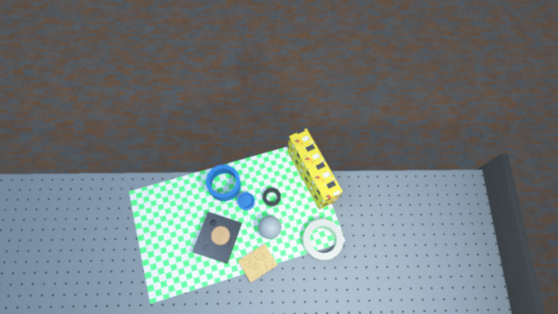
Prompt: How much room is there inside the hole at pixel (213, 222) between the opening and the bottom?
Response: 1.6 cm

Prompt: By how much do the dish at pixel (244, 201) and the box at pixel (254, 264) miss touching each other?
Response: 10.9 cm

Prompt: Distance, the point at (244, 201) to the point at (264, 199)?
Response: 6.1 cm

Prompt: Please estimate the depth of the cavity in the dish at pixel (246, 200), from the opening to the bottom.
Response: 1.3 cm

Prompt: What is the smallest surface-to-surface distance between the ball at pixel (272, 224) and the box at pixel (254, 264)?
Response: 1.7 cm

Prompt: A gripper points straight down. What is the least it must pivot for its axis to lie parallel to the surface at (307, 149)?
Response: 90 deg

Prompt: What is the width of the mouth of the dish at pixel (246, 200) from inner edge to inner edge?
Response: 4.4 cm

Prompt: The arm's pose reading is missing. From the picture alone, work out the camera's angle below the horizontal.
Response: 70 deg

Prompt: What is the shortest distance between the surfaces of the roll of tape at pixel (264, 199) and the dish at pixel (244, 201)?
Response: 2.3 cm

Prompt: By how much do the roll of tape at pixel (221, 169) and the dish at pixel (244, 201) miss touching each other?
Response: 0.9 cm

